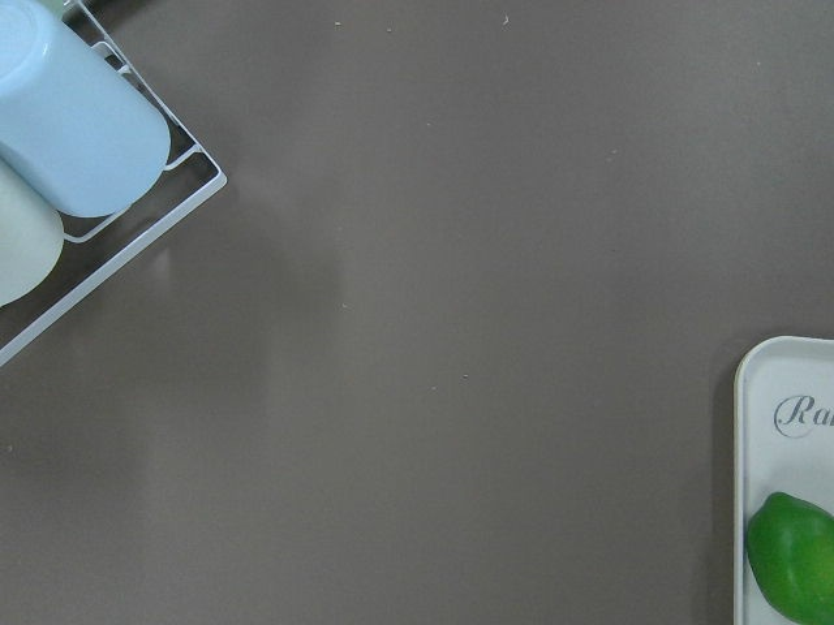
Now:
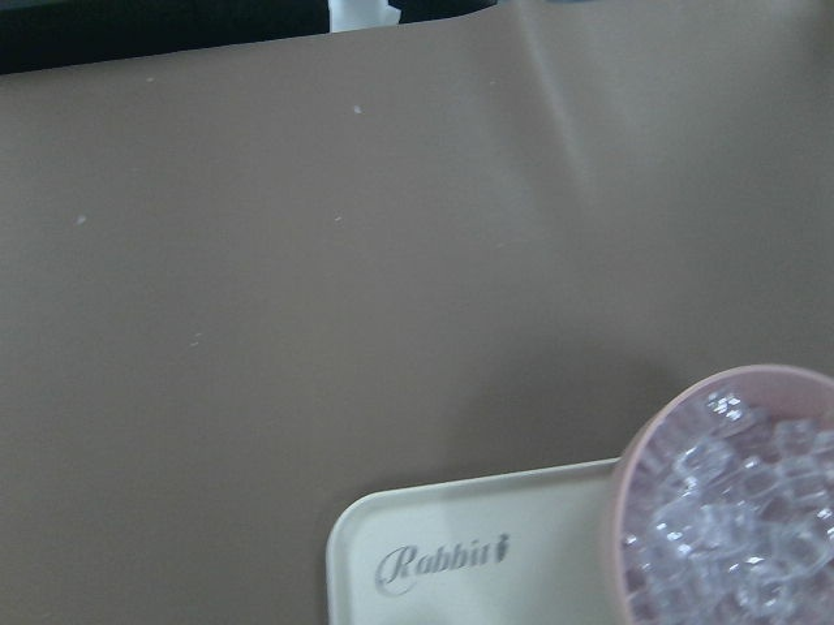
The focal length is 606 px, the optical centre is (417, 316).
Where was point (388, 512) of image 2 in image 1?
[790, 359]
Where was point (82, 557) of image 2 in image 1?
[497, 336]
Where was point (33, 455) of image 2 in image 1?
[457, 235]
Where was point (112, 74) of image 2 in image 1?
out of view
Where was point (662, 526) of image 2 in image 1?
out of view
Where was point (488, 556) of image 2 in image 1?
out of view
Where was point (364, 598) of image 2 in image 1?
[759, 433]
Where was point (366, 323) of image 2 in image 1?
[782, 172]
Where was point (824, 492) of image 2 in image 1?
out of view
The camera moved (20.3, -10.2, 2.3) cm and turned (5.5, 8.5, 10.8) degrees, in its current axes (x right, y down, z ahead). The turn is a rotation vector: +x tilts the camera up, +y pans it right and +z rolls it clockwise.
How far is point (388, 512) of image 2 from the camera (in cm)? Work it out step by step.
Match in image 1: (790, 359)
Lens distortion: small
Without the rotation = (790, 359) rotated by (-5.5, -8.5, -10.8) degrees = (684, 354)
Parallax in x = 684 - 388 = 296 px
Pixels from centre = 684 - 417 = 267 px
Depth = (focal length * move right - pixels from centre * move ahead) / parallax = (606 * 20.3 - 267 * 2.3) / 296 = (12301.8 - 614.1) / 296 = 11687.7 / 296 = 39.5 cm
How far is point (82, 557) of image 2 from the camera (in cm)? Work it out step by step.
Match in image 1: (497, 336)
Lens distortion: small
Without the rotation = (497, 336) rotated by (-5.5, -8.5, -10.8) degrees = (415, 387)
Parallax in x = 415 - 82 = 333 px
Pixels from centre = 415 - 417 = -2 px
Depth = (focal length * move right - pixels from centre * move ahead) / parallax = (606 * 20.3 - (-2) * 2.3) / 333 = (12301.8 - (-4.6)) / 333 = 12306.4 / 333 = 37.0 cm
